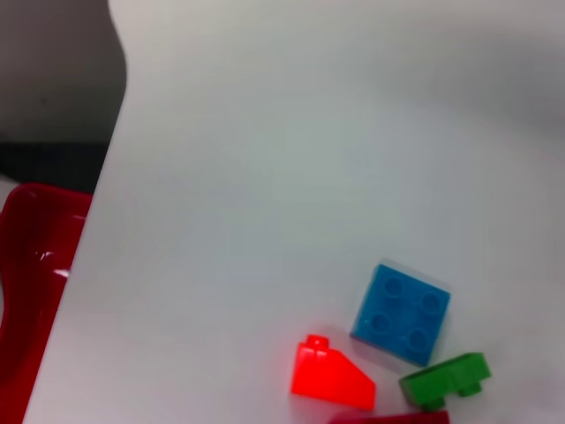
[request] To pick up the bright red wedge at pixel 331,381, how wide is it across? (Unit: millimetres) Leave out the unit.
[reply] 18
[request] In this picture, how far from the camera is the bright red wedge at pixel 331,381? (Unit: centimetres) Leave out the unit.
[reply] 20.2
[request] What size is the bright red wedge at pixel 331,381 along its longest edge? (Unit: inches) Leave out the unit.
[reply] 1.1
